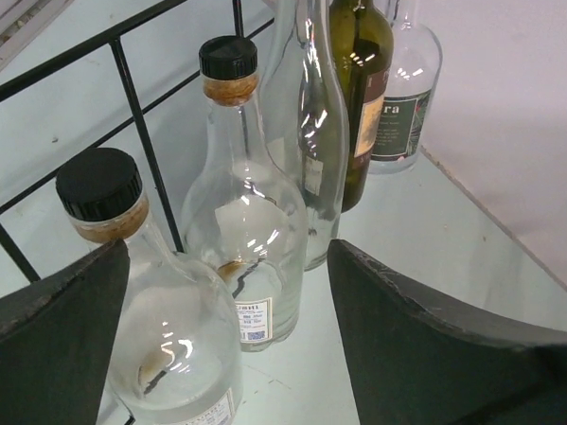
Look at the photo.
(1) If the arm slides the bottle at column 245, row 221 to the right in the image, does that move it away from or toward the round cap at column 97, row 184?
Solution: away from
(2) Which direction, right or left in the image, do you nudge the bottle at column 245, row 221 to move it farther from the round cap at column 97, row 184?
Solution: right
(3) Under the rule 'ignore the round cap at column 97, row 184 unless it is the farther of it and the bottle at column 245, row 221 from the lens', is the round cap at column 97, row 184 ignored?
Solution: yes
